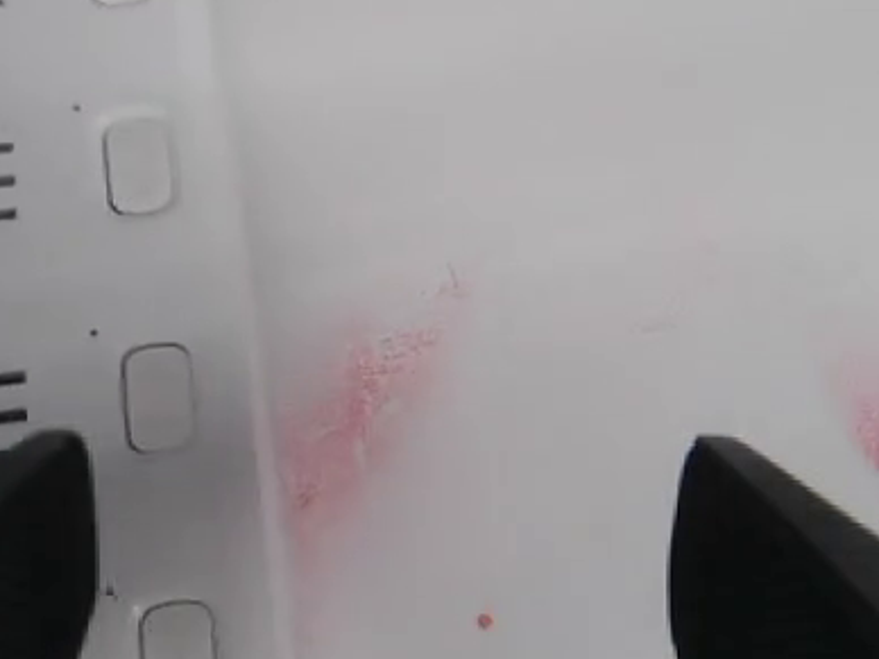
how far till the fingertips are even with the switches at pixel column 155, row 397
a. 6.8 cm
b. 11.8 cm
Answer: a.
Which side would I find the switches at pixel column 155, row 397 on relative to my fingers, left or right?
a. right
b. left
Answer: b.
